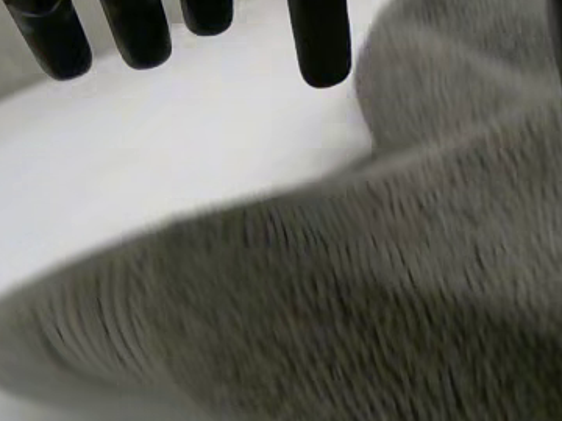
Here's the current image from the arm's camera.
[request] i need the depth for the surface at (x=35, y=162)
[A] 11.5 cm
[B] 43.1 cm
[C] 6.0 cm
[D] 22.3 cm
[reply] B
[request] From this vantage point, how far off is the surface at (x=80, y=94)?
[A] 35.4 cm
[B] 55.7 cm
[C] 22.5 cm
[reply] B
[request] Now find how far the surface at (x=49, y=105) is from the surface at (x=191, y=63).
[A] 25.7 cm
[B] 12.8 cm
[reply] B
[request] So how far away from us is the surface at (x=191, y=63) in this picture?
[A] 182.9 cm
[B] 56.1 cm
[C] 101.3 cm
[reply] B
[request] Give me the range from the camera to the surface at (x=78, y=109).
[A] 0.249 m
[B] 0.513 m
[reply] B
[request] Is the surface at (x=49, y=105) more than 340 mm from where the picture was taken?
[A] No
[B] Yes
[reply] B
